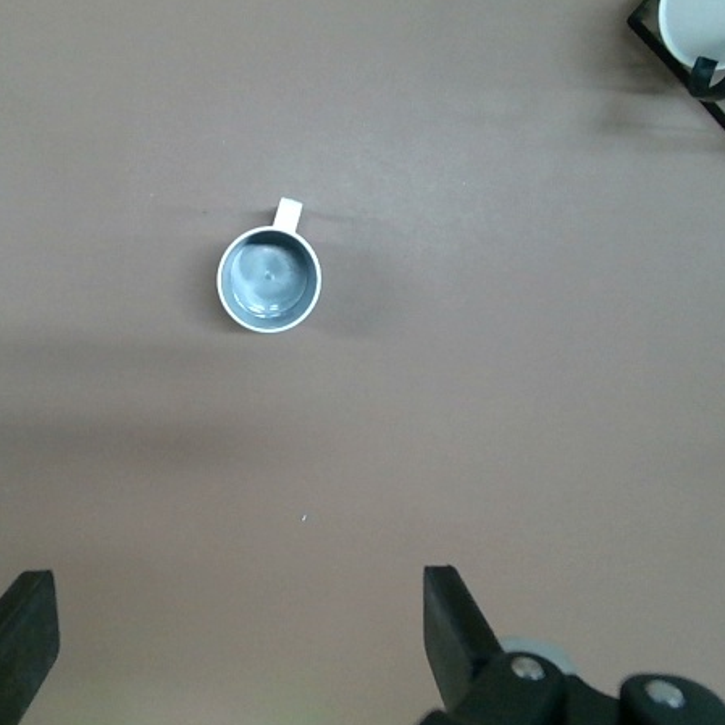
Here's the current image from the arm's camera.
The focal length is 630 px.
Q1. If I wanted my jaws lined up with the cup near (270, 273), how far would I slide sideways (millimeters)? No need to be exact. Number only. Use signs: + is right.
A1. +3

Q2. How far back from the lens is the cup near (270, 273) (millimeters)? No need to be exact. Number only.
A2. 551

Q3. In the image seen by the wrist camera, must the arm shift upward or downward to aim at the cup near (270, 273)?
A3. up

